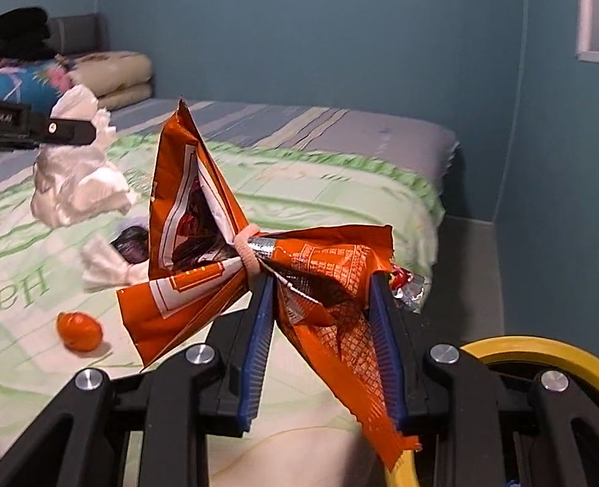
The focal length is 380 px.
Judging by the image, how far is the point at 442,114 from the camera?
156.2 cm

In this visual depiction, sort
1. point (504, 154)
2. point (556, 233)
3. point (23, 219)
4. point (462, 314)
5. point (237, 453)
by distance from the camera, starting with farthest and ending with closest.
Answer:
point (504, 154) → point (462, 314) → point (556, 233) → point (23, 219) → point (237, 453)

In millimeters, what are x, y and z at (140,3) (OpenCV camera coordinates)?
(-1059, -1482, 1877)

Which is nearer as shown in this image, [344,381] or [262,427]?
[344,381]

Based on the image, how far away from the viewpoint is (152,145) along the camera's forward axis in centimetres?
104.9

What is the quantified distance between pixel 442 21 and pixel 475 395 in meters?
1.733

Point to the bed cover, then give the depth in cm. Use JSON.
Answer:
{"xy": [323, 181], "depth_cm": 76.9}

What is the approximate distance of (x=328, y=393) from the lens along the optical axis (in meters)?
0.343

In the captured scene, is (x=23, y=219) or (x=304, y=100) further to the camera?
(x=304, y=100)

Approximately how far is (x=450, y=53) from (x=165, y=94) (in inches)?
66.58

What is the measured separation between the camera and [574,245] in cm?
62.6

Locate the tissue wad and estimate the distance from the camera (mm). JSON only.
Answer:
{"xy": [80, 181], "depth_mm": 210}

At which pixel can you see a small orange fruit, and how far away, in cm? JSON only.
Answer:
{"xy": [80, 331], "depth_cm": 35.9}

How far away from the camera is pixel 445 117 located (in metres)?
1.564

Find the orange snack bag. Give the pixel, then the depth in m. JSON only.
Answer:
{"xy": [323, 279], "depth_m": 0.122}

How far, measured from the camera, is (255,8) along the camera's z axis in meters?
1.646

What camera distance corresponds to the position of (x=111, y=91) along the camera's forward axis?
1.761m

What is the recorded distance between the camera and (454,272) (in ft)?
4.563

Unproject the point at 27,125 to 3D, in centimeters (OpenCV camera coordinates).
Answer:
(-15.5, -5.9, 16.3)

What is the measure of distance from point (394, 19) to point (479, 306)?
1275mm

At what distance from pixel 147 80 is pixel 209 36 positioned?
1.686ft
